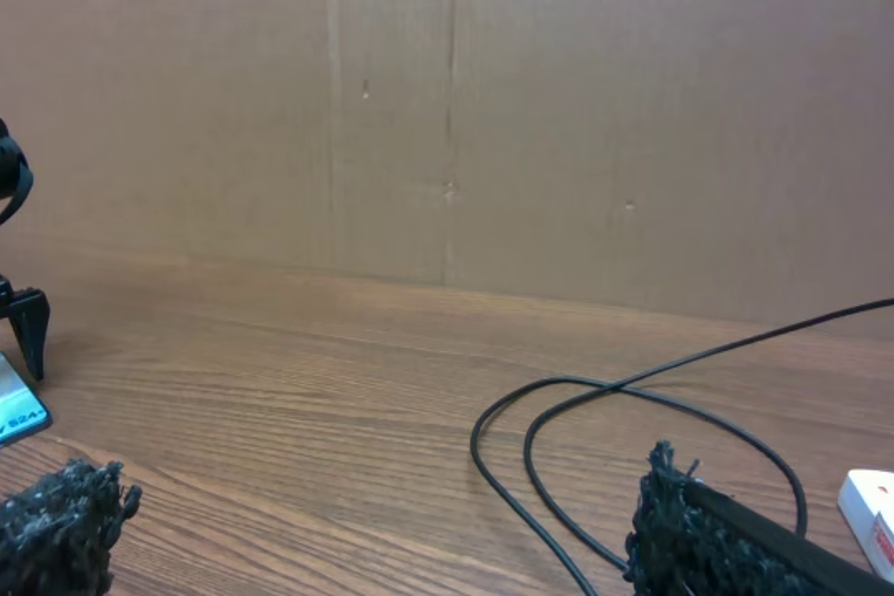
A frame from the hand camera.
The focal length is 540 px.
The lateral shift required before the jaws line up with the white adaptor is 283 mm to the right.
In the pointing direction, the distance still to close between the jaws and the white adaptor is 162 mm.
